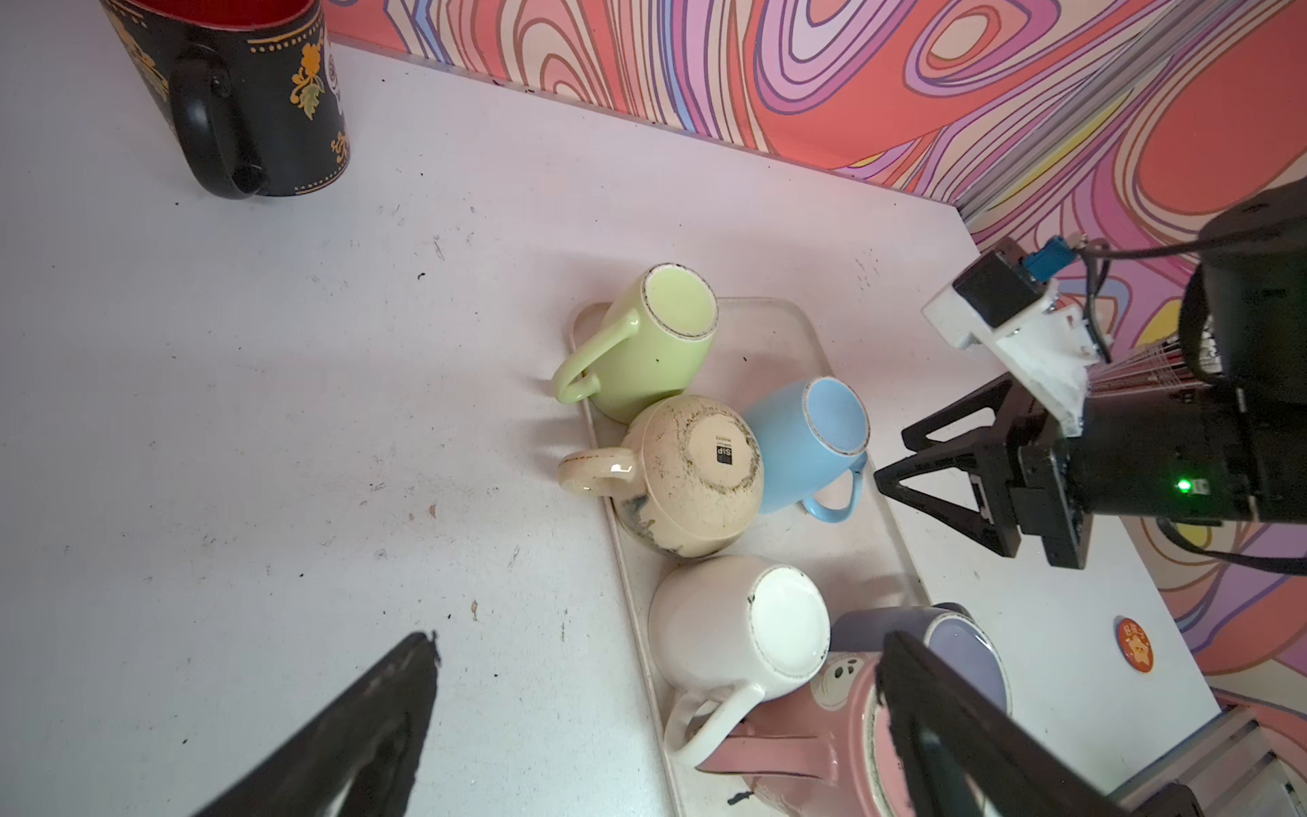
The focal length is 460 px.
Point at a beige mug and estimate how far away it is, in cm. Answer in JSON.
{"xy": [683, 474], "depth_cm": 26.8}
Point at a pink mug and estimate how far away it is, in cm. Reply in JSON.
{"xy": [810, 750], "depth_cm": 22.6}
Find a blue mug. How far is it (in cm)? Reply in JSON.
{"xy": [810, 427], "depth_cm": 30.2}
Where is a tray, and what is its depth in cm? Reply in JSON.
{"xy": [769, 353], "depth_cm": 46.2}
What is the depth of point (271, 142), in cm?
30.2
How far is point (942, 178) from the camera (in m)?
0.76
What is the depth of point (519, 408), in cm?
34.2
